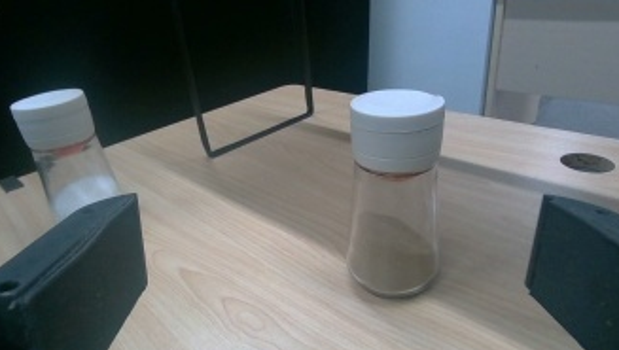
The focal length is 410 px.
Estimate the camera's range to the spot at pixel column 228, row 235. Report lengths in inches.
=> 16 inches.
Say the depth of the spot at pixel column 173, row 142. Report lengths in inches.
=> 26 inches.
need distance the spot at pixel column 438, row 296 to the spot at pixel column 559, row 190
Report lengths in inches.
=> 9 inches.
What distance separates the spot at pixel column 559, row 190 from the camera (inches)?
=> 18 inches.
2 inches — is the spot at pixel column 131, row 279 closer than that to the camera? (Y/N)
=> N.
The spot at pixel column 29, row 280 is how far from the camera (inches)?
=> 2 inches.
